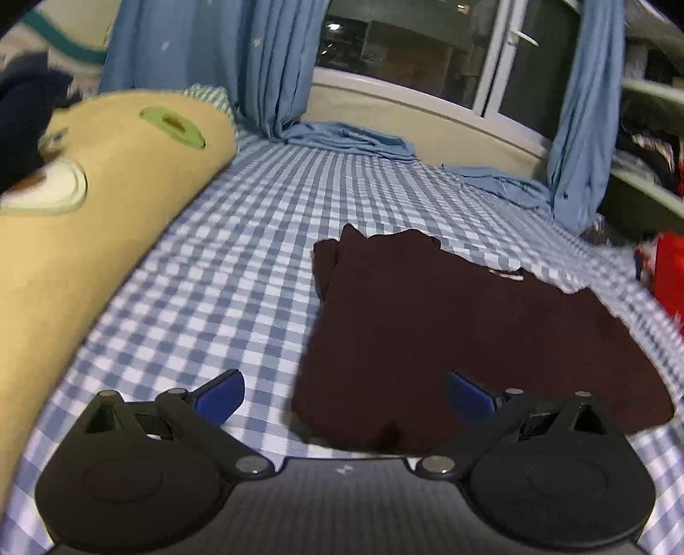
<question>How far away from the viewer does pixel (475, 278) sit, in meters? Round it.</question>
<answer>0.42 m</answer>
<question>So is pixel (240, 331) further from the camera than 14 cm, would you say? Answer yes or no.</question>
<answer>yes</answer>
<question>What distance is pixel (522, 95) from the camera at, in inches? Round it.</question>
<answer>45 in</answer>
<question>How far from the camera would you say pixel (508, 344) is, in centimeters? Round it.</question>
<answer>31 cm</answer>
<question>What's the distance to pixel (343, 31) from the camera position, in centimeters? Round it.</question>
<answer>101 cm</answer>
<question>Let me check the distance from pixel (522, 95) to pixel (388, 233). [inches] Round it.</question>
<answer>53 in</answer>
